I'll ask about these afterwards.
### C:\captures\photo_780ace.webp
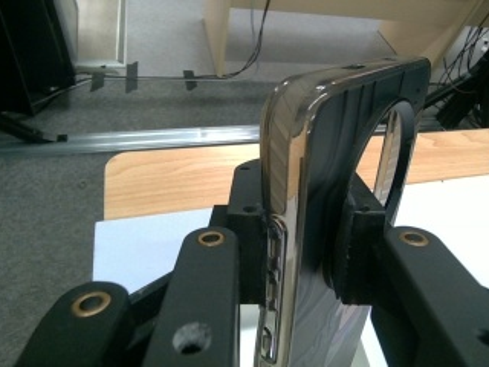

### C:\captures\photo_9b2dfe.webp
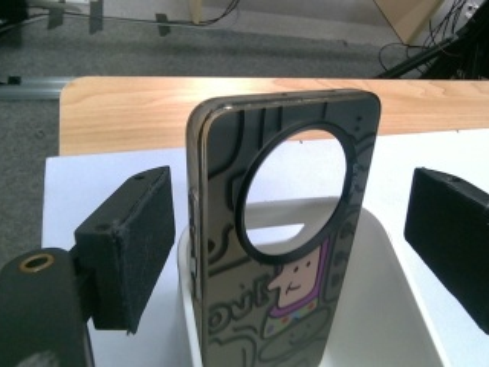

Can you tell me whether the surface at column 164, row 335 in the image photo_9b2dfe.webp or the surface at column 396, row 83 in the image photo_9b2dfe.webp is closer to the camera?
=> the surface at column 164, row 335 in the image photo_9b2dfe.webp
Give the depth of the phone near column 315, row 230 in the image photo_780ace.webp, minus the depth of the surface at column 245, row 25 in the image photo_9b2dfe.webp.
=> -147.0 centimeters
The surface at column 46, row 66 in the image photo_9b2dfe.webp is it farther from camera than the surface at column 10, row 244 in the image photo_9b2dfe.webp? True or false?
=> true
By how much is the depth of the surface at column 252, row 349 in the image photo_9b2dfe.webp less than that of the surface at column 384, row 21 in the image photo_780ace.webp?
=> 190.6 centimeters
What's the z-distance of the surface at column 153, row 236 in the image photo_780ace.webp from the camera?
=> approx. 31.5 centimeters
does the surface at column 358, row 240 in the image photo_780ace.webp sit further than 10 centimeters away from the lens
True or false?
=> false
